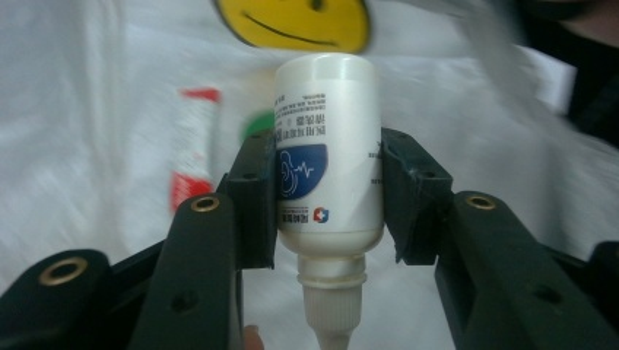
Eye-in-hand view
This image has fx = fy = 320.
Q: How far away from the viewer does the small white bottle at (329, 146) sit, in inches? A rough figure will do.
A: 4 in
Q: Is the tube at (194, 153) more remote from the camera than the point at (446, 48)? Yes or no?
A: no
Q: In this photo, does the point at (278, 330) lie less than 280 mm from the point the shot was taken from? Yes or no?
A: yes
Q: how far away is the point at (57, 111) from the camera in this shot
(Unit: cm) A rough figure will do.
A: 22 cm
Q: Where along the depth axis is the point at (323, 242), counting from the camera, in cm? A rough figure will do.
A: 9 cm
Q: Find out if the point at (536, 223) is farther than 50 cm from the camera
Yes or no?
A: no
